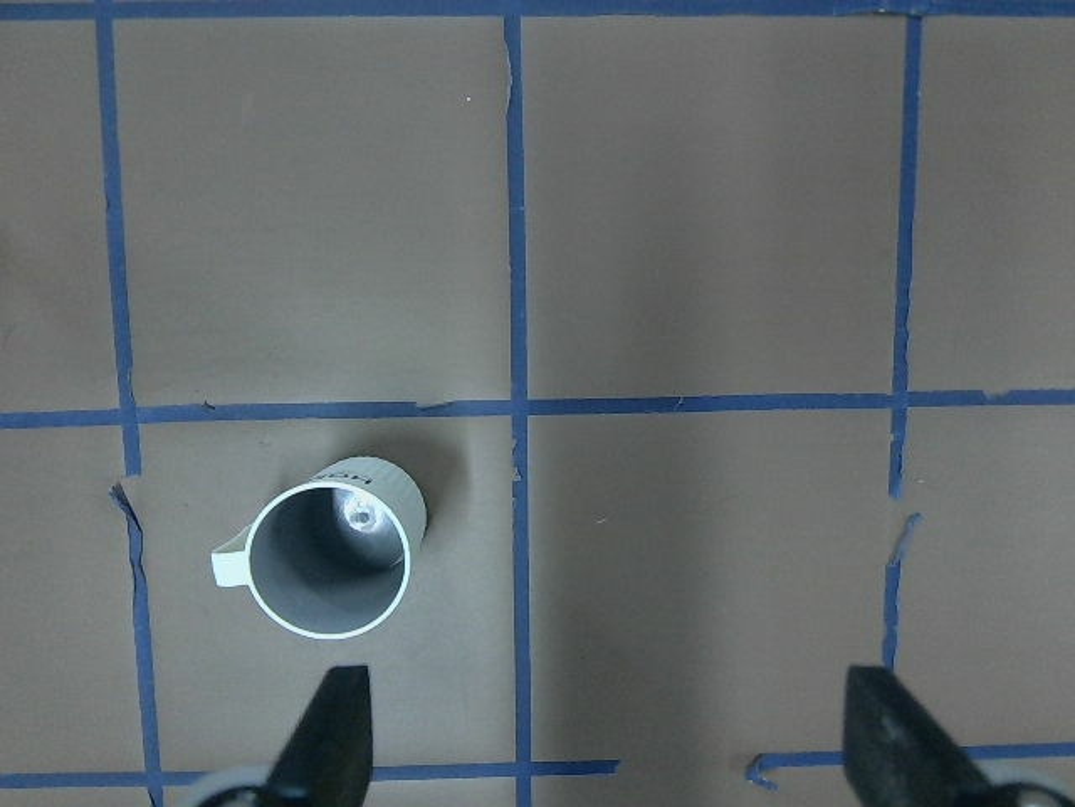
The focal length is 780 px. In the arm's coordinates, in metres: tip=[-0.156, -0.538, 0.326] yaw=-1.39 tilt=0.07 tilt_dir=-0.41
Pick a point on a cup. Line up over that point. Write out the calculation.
Cup: at (323, 559)
Where the gripper would land: (546, 468)
Error right in the image ≈ -0.140 m
Error up in the image ≈ -0.052 m
Image right, in the arm's axes = (cos(yaw), sin(yaw)) = (cos(-1.39), sin(-1.39)) = (0.180, -0.984)
Image up, in the arm's axes = (-sin(yaw), cos(yaw)) = (0.984, 0.180)
Move = error right × image right + error up × image up = -0.140 × (0.180, -0.984) + (-0.052) × (0.984, 0.180) = (-0.076, 0.128) m
Goal = tip + move = (-0.156, -0.538) + (-0.076, 0.128) = (-0.232, -0.410) m
Distance to move = √((-0.076)² + 0.128²) = 0.149 m
Lined up before the move (within 0.02 m)? 0.149 ≥ 0.02, so no
